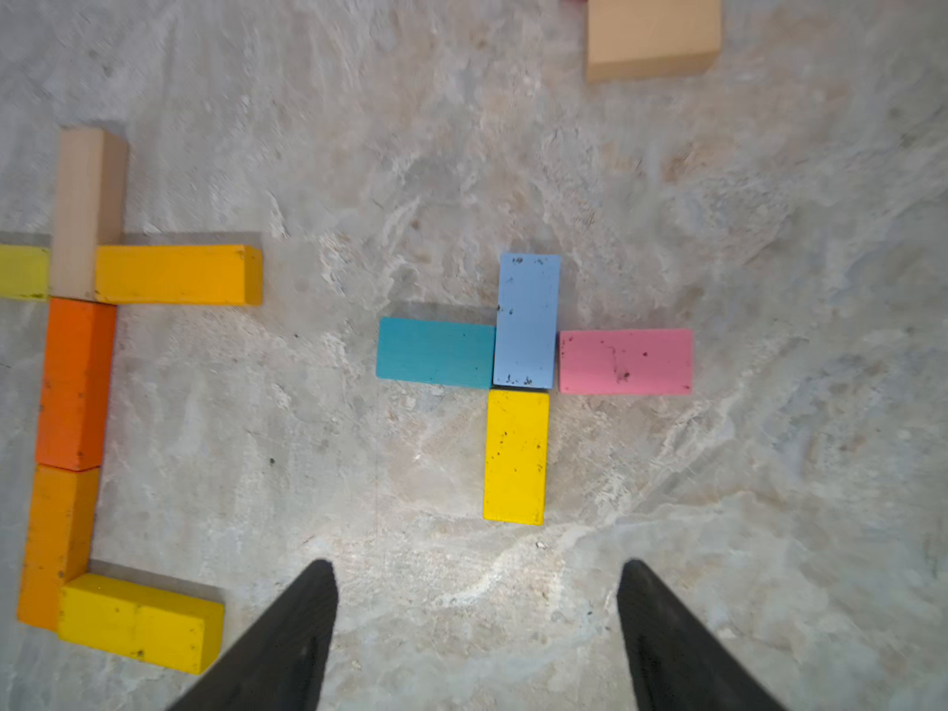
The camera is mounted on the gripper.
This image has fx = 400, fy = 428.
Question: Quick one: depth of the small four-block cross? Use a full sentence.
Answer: From the viewpoint of this photo, the small four-block cross is 193 mm away.

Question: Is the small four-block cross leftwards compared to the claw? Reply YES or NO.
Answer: NO

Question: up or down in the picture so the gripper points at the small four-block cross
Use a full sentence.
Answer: In the wrist camera image, pointing straight at the small four-block cross requires the gripper to move up.

